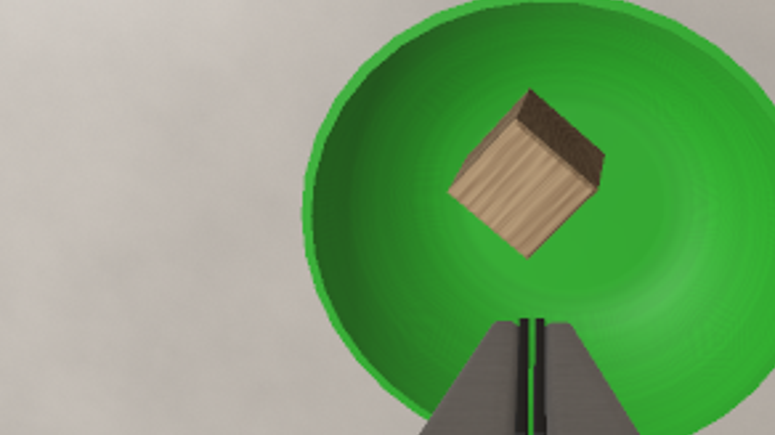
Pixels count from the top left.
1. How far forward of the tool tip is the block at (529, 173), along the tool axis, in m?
0.122 m
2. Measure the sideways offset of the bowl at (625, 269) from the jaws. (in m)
Right by 0.029 m
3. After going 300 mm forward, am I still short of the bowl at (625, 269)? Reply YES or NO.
NO
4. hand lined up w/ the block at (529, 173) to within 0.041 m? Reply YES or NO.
YES
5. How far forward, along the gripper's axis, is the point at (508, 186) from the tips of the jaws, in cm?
12.3 cm
